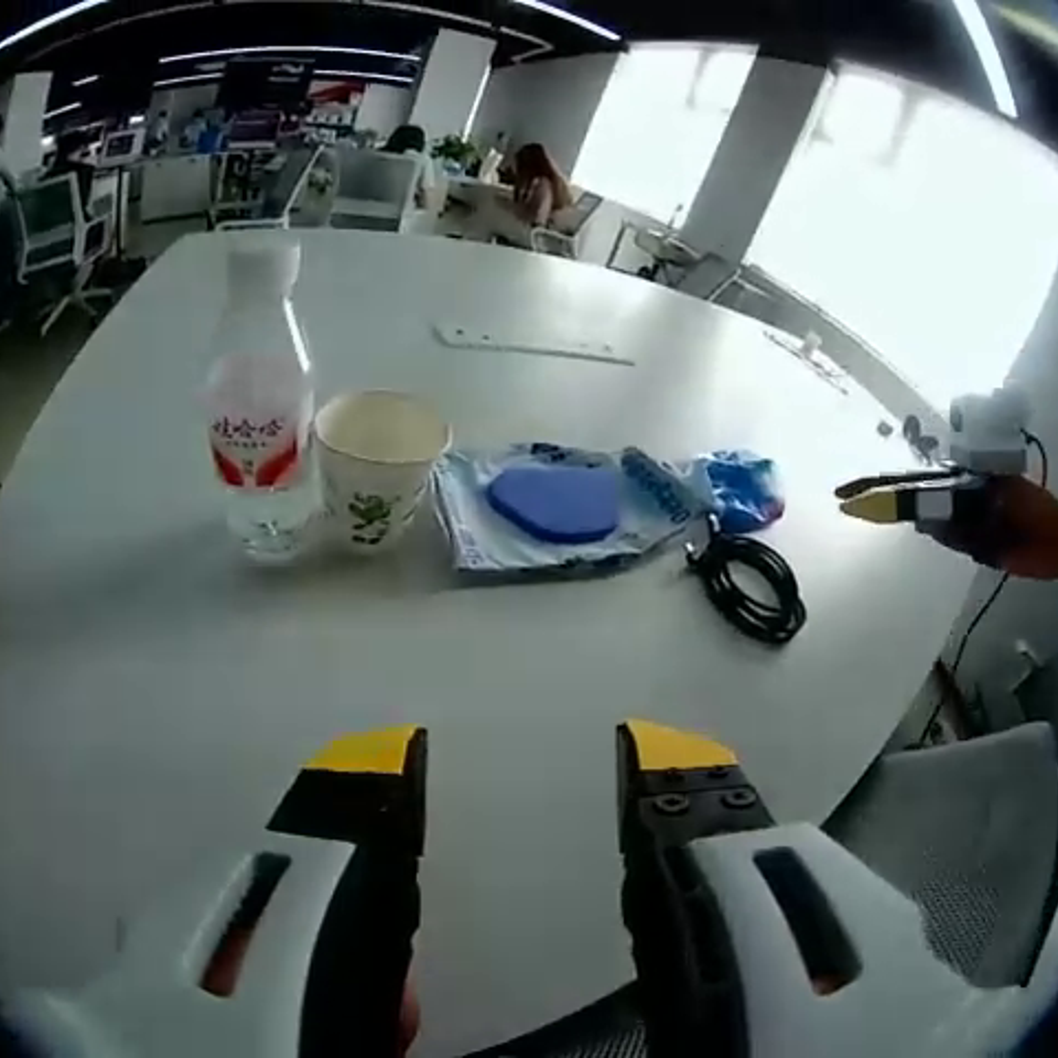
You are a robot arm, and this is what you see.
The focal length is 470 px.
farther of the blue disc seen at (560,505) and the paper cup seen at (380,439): blue disc
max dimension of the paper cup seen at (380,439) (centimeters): 8.6
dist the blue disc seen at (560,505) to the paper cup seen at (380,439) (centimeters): 14.2
